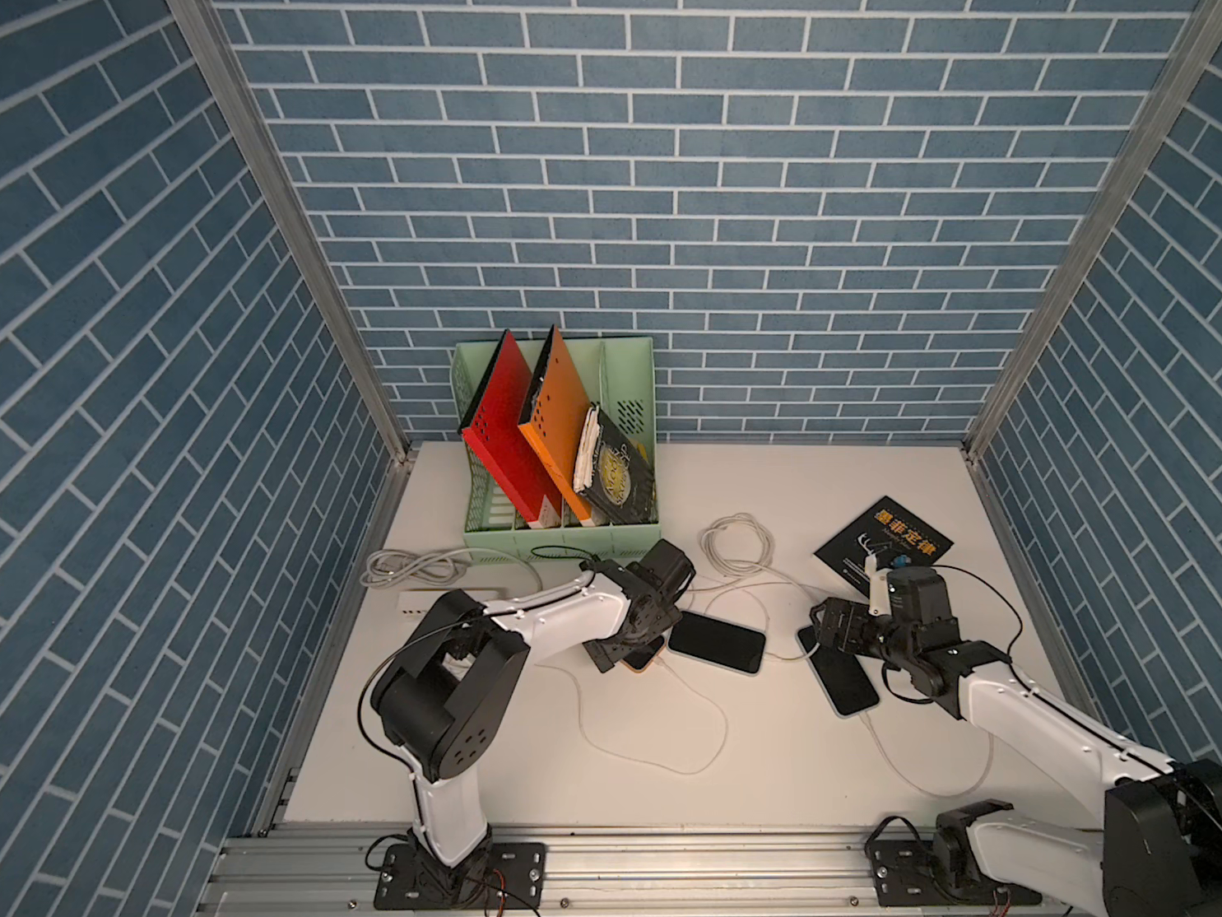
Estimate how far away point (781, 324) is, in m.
1.055
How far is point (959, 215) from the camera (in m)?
0.912
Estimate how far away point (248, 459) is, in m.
0.817
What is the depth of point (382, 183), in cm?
87.4
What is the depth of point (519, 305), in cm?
102.7
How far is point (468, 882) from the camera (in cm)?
65.7
